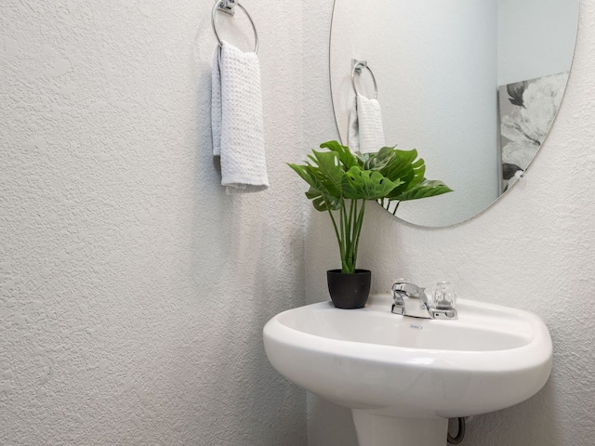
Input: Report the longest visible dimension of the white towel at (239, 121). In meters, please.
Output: About 0.36 m
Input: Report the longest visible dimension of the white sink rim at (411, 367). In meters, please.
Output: About 0.51 m
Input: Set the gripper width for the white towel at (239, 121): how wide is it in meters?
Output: About 0.12 m
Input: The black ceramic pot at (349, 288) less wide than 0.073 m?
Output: No
